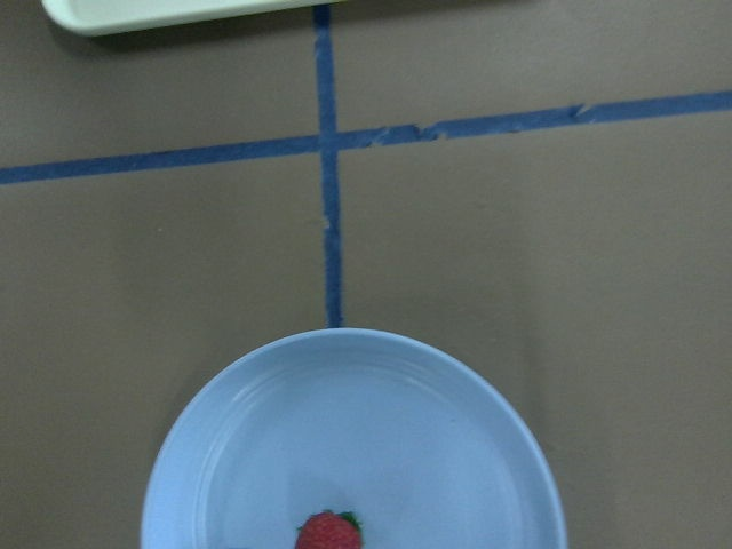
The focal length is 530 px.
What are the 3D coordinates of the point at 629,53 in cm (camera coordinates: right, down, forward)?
(14.7, -12.3, 29.6)

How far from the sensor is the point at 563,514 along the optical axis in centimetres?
28.3

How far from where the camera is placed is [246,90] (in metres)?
0.32

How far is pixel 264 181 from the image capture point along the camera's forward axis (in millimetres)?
311

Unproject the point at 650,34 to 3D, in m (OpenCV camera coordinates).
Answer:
(0.159, -0.134, 0.296)

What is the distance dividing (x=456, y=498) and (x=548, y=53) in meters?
0.25

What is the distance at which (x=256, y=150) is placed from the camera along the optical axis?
12.39 inches

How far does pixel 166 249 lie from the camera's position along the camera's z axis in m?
0.31

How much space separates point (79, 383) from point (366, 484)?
17.9 cm

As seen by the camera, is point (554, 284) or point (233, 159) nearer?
point (554, 284)

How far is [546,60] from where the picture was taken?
0.30 m

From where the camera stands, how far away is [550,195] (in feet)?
0.97

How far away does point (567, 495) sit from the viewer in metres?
0.28

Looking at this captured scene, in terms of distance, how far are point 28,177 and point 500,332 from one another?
29.9cm

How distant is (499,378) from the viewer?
29.0cm

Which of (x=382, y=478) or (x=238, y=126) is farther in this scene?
(x=238, y=126)

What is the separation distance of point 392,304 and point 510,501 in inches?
4.81

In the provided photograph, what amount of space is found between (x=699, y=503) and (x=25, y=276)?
15.85 inches

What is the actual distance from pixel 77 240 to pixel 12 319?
62 millimetres

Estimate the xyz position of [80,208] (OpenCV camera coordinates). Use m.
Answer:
(-0.174, -0.039, 0.321)
